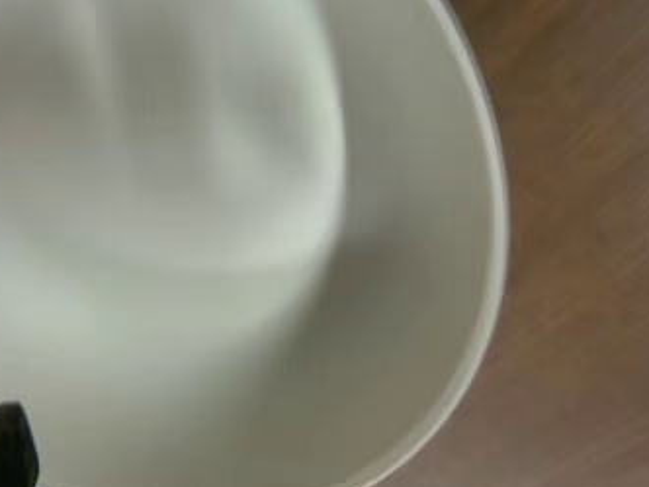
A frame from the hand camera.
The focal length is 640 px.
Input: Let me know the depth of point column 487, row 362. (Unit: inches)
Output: 8.2 inches
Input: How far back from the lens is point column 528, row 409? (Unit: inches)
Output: 8.4 inches
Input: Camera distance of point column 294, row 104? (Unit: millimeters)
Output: 183 millimeters
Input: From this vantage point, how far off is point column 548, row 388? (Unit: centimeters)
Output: 20.7 centimeters
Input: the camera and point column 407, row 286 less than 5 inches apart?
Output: no
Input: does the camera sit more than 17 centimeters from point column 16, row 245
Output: yes
